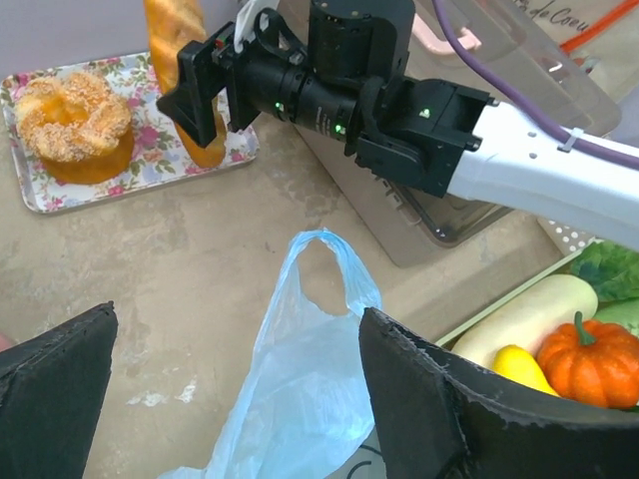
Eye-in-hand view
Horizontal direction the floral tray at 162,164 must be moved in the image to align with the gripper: right.
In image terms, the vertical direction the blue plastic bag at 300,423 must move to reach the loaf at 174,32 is up.
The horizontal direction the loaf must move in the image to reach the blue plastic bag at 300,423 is right.
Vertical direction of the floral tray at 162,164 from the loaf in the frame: down
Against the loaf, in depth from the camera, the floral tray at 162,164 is farther.
